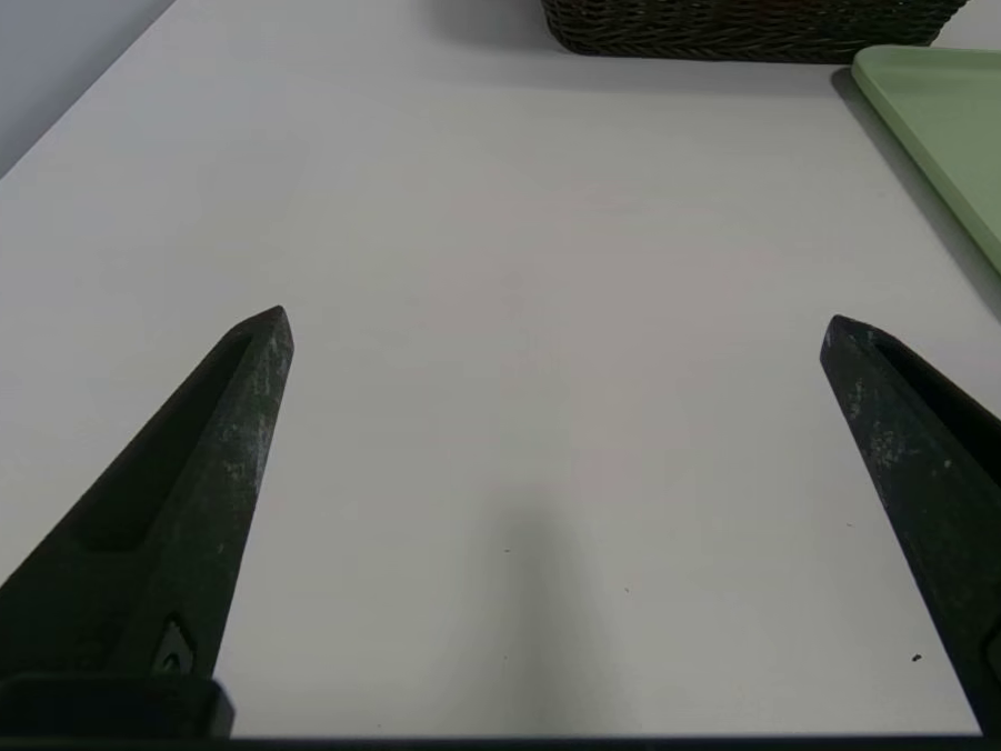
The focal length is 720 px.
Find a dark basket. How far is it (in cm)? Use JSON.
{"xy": [700, 4], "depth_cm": 41.3}
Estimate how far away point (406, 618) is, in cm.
18.0
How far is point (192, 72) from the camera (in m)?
0.402
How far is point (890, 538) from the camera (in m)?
0.201
